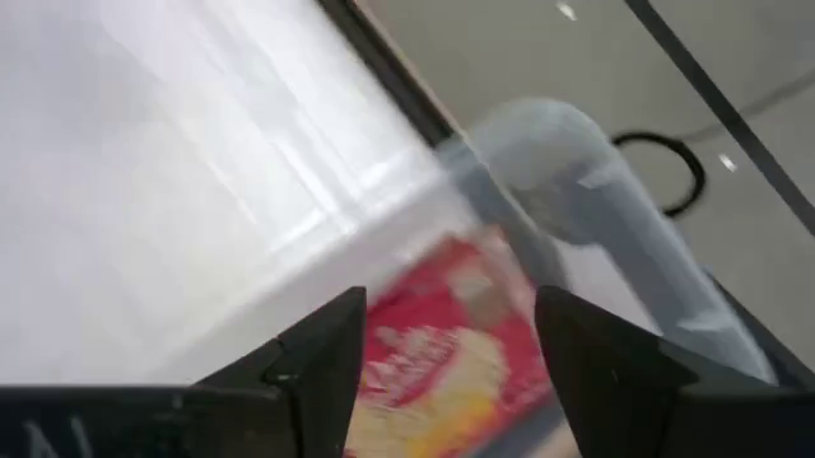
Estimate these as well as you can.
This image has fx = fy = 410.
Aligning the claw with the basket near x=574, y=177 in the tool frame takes 71 mm to the right and 9 mm up.
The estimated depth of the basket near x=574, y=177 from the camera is 203 mm.
